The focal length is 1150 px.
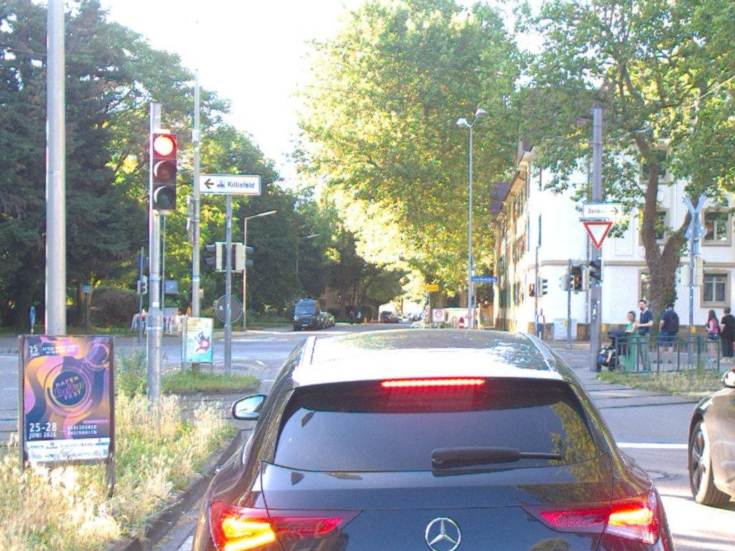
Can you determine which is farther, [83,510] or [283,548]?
[83,510]

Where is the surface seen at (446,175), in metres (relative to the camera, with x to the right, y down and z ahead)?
(4.30, -5.20, 62.63)

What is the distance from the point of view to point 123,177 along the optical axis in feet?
206

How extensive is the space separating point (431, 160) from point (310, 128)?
7767 millimetres

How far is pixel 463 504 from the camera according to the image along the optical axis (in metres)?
3.60

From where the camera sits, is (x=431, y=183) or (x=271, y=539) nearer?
(x=271, y=539)

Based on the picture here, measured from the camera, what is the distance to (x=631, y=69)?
48.9 metres

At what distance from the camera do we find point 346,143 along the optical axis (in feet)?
217

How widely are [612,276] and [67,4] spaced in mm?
51671

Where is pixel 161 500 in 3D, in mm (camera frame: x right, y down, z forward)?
(-1507, 1570, 8475)

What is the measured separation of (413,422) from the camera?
12.9ft

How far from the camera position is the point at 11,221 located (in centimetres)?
5836

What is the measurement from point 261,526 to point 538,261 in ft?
193

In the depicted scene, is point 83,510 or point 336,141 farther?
point 336,141

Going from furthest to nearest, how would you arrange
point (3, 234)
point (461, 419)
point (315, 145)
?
point (315, 145) → point (3, 234) → point (461, 419)

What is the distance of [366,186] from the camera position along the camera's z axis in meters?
64.7

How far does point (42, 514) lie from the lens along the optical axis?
7444 millimetres

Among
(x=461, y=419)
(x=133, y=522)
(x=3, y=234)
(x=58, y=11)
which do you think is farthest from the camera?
(x=3, y=234)

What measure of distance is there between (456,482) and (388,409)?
492 mm

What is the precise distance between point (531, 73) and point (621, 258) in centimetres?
1835

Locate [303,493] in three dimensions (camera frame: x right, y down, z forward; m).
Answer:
(-0.20, 0.65, 3.60)

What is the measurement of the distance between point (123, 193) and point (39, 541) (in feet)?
187

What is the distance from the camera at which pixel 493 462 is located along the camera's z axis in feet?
12.2
